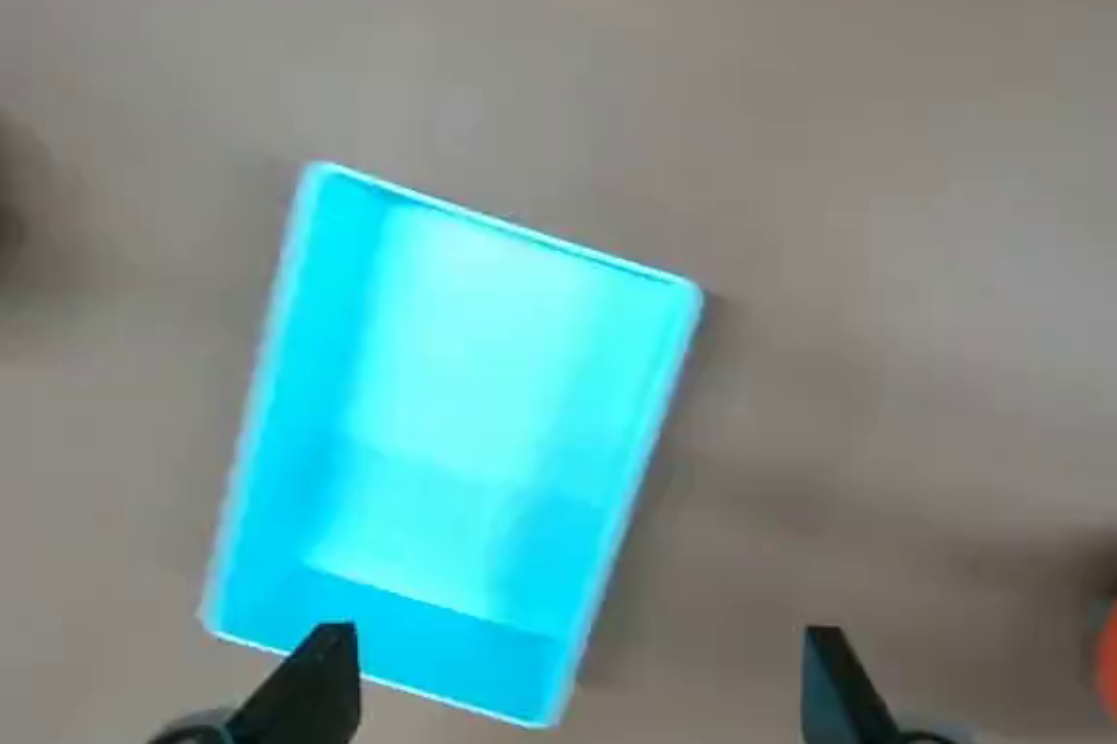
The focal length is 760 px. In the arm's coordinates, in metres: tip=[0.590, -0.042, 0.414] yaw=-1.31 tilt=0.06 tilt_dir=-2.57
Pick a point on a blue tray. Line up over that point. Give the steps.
Blue tray: at (469, 372)
Where the gripper would land: (613, 361)
Error right in the image: about -0.109 m
Error up in the image: about -0.007 m
Image right, in the arm's axes = (cos(yaw), sin(yaw)) = (cos(-1.31), sin(-1.31)) = (0.258, -0.966)
Image up, in the arm's axes = (-sin(yaw), cos(yaw)) = (0.966, 0.258)
Move = error right * image right + error up * image up = -0.109 * (0.258, -0.966) + (-0.007) * (0.966, 0.258) = (-0.035, 0.103) m
Goal = tip + move = (0.590, -0.042) + (-0.035, 0.103) = (0.555, 0.061) m
Distance to move = sqrt((-0.035)^2 + 0.103^2) = 0.109 m
Lined up before the move (within 0.02 m)? 0.109 >= 0.02, so no
